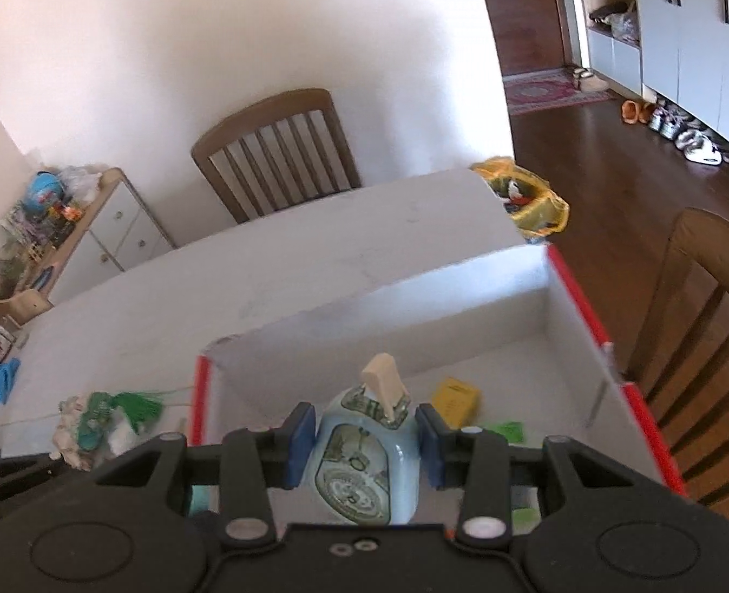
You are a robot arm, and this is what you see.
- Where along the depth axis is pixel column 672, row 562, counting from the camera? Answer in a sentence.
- The photo places pixel column 672, row 562 at a depth of 0.036 metres.
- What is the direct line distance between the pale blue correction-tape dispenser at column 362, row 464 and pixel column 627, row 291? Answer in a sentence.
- The 3D distance between the pale blue correction-tape dispenser at column 362, row 464 and pixel column 627, row 291 comes to 1.367 metres.
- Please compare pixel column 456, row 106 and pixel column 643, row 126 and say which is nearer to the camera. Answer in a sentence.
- In the depth comparison of pixel column 456, row 106 and pixel column 643, row 126, the closer one is pixel column 456, row 106.
